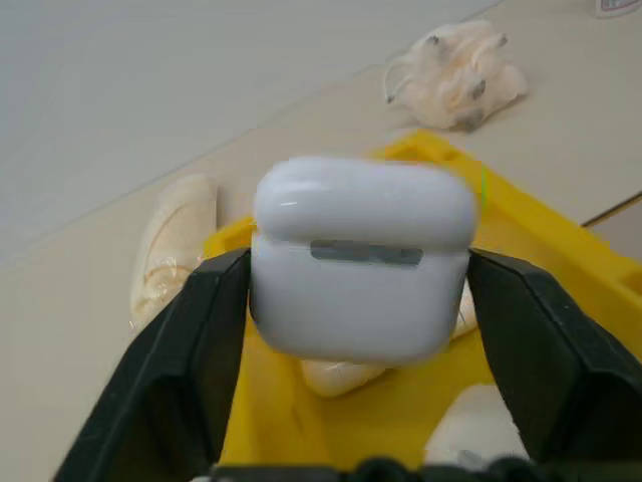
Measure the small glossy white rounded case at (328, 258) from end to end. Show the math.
Physical span ~ 4.9 cm
Endpoints: (252, 252), (465, 271)
Span in pixels = sqrt((465 - 252)**2 + (271 - 252)**2) = 214 px
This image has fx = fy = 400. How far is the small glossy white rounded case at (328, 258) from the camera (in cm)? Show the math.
Distance = focal length * physical span / span in pixels = 400 * 4.9 / 214 = 9.2 cm
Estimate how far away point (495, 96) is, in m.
0.29
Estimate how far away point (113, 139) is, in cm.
44.8
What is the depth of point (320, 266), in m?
0.09
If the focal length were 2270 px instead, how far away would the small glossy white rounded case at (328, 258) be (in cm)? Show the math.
Distance = focal length * physical span / span in pixels = 2270 * 4.9 / 214 = 52.0 cm
